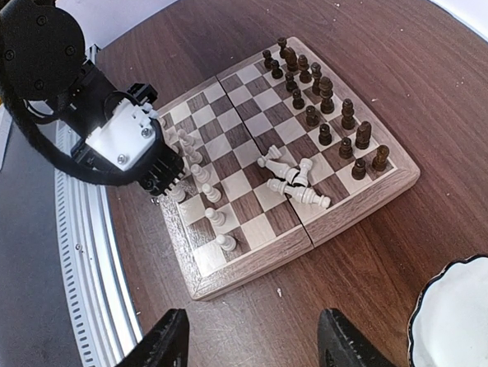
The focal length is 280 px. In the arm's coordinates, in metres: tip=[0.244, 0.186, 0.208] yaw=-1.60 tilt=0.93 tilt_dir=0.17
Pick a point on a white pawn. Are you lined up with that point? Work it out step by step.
White pawn: at (216, 216)
Going straight down, the gripper lands at: (301, 314)
Gap right in the image: about -0.083 m
Gap up in the image: about 0.107 m
Image right, in the arm's axes = (cos(yaw), sin(yaw)) = (cos(-1.60), sin(-1.60)) = (-0.029, -1.000)
Image up, in the arm's axes = (-sin(yaw), cos(yaw)) = (1.000, -0.029)
Move = gap right * image right + gap up * image up = -0.083 * (-0.029, -1.000) + 0.107 * (1.000, -0.029) = (0.109, 0.080) m
New position = tip + move = (0.244, 0.186) + (0.109, 0.080) = (0.353, 0.266) m
Distance to move = sqrt(0.109^2 + 0.080^2) = 0.135 m
Lined up (within 0.02 m)? 0.135 >= 0.02, so no
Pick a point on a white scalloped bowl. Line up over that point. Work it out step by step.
White scalloped bowl: at (459, 319)
Going straight down, the gripper lands at: (301, 314)
Gap right in the image: about 0.166 m
Gap up in the image: about -0.032 m
Image right, in the arm's axes = (cos(yaw), sin(yaw)) = (cos(-1.60), sin(-1.60)) = (-0.029, -1.000)
Image up, in the arm's axes = (-sin(yaw), cos(yaw)) = (1.000, -0.029)
Move = gap right * image right + gap up * image up = 0.166 * (-0.029, -1.000) + (-0.032) * (1.000, -0.029) = (-0.037, -0.165) m
New position = tip + move = (0.244, 0.186) + (-0.037, -0.165) = (0.207, 0.021) m
Distance to move = sqrt((-0.037)^2 + (-0.165)^2) = 0.169 m
Already lined up (within 0.02 m)? 0.169 >= 0.02, so no
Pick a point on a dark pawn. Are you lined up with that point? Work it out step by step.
Dark pawn: at (358, 169)
Going straight down, the gripper lands at: (301, 314)
Gap right in the image: about 0.072 m
Gap up in the image: about 0.134 m
Image right, in the arm's axes = (cos(yaw), sin(yaw)) = (cos(-1.60), sin(-1.60)) = (-0.029, -1.000)
Image up, in the arm's axes = (-sin(yaw), cos(yaw)) = (1.000, -0.029)
Move = gap right * image right + gap up * image up = 0.072 * (-0.029, -1.000) + 0.134 * (1.000, -0.029) = (0.132, -0.076) m
New position = tip + move = (0.244, 0.186) + (0.132, -0.076) = (0.376, 0.110) m
Distance to move = sqrt(0.132^2 + (-0.076)^2) = 0.152 m
Lined up (within 0.02 m)? 0.152 >= 0.02, so no
